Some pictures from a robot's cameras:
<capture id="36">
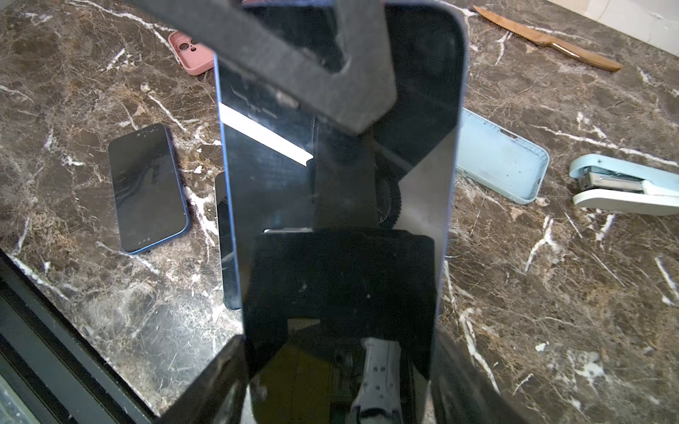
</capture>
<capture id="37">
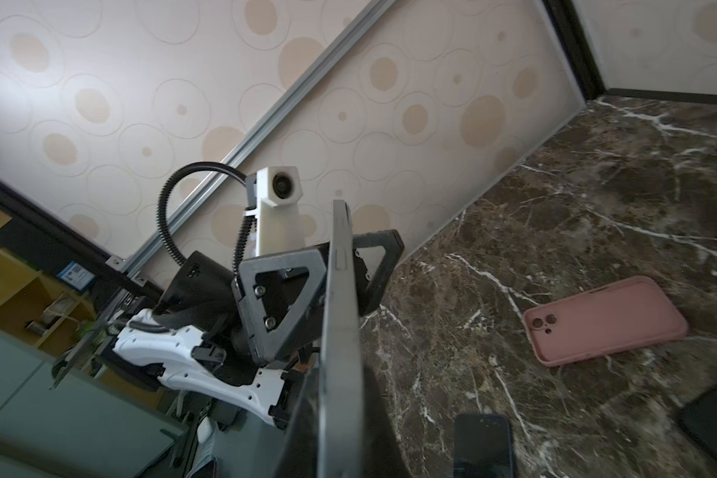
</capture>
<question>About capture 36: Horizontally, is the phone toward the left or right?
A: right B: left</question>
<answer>B</answer>
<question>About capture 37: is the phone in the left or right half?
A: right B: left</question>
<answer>A</answer>
